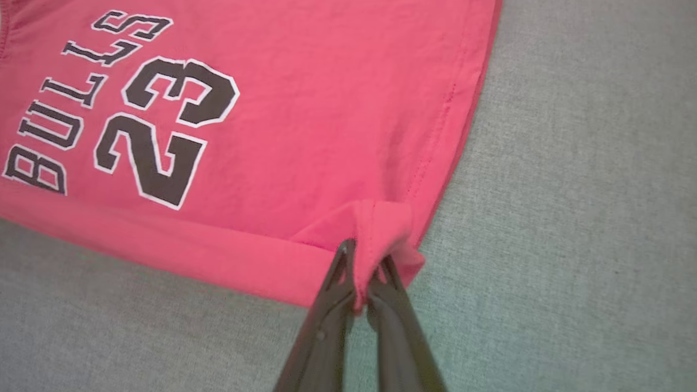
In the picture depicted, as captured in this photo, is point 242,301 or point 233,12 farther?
point 233,12

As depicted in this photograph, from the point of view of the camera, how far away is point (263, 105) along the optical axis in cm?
18.8

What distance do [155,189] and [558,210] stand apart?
0.231 metres

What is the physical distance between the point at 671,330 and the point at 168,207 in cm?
28.3

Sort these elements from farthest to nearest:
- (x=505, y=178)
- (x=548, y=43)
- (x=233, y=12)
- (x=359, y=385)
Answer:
(x=233, y=12) > (x=548, y=43) > (x=505, y=178) > (x=359, y=385)

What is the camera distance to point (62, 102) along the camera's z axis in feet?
0.670

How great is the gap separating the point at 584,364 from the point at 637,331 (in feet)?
0.114

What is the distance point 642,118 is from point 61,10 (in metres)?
0.444

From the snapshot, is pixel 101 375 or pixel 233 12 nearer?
pixel 101 375

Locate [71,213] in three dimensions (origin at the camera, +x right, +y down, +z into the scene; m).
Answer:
(-0.150, 0.010, 0.156)

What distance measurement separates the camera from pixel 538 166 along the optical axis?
165 mm

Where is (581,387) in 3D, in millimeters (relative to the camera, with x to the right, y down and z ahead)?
(116, 95, 128)

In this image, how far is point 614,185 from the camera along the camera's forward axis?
6.24 inches

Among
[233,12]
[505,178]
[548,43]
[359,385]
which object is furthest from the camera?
[233,12]

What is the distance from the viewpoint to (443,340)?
5.50 inches

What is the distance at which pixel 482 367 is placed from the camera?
0.134m

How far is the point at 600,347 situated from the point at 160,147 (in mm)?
270

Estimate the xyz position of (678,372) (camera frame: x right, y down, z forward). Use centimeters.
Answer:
(17.1, 9.0, 12.5)

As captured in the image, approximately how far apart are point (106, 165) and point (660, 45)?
38.2 centimetres

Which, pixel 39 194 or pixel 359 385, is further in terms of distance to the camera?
pixel 39 194

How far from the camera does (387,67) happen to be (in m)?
0.193

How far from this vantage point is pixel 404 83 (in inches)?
7.35

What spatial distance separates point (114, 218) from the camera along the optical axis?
15.2cm
